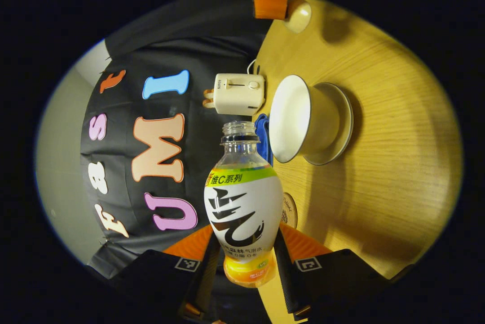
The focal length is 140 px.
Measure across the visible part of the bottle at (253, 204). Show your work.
Real size ≈ 5.1 cm
Endpoints: (204, 202), (281, 206)
Size in pixels = √((281 - 204)² + (206 - 202)²) = 77 px
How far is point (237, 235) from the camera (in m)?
0.084
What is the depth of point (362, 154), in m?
0.090
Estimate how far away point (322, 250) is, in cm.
7.1
